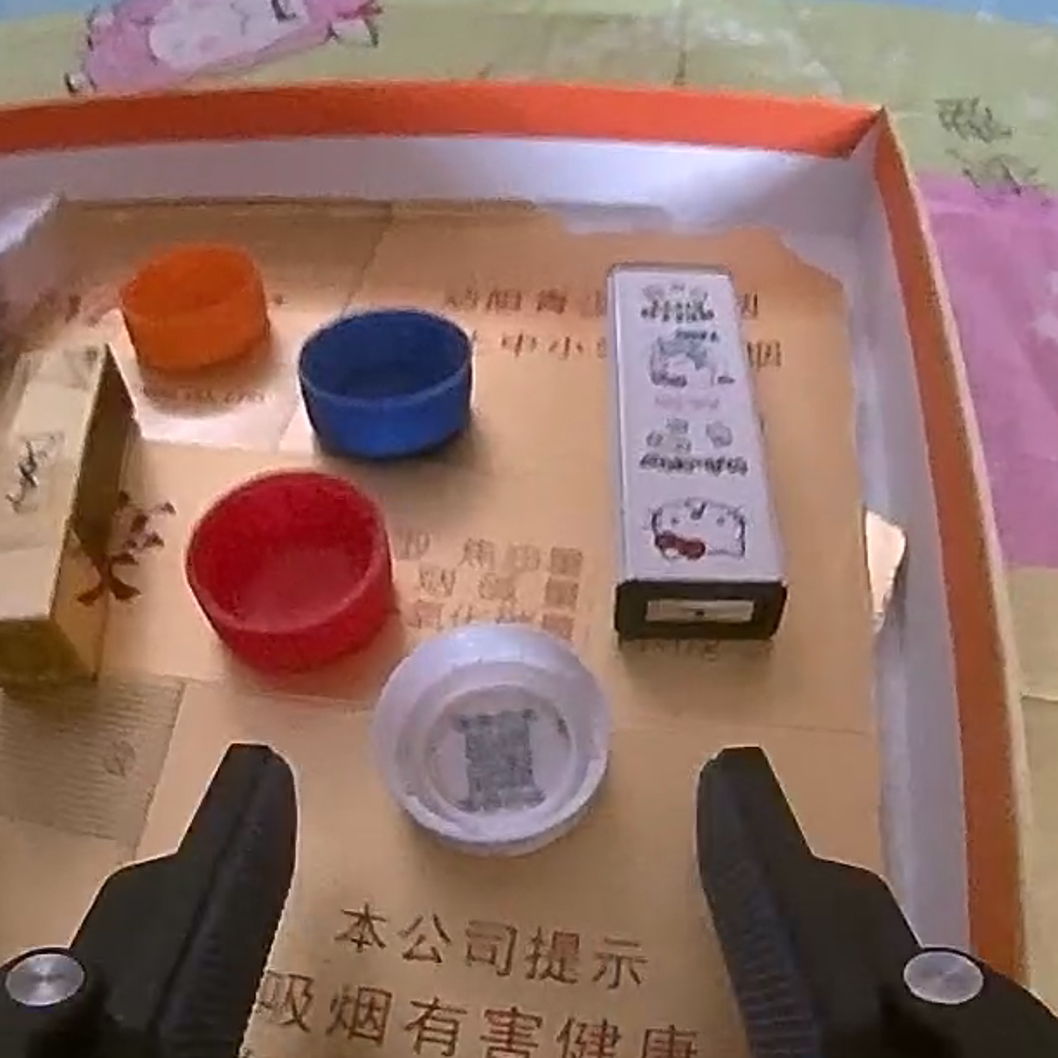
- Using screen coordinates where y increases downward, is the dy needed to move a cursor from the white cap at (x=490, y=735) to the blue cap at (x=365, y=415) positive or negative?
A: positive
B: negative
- B: negative
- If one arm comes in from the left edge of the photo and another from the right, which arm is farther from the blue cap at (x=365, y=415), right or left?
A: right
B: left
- A: right
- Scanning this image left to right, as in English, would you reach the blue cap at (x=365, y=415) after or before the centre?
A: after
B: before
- B: before
